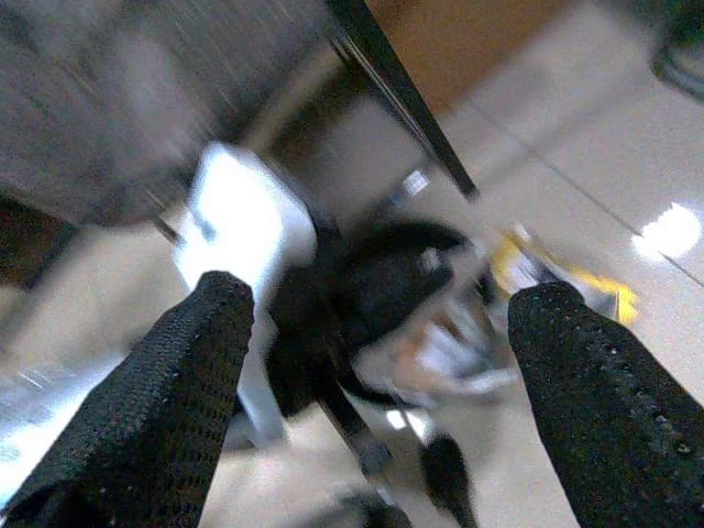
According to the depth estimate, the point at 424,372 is 0.616 m from the camera.
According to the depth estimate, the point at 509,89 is 0.867 m from the camera.
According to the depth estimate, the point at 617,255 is 0.686 m from the camera.
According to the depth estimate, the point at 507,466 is 0.669 m from the camera.
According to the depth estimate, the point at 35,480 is 0.054 m from the camera.
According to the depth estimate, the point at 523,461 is 0.662 m from the camera.
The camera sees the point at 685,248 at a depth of 0.645 m.
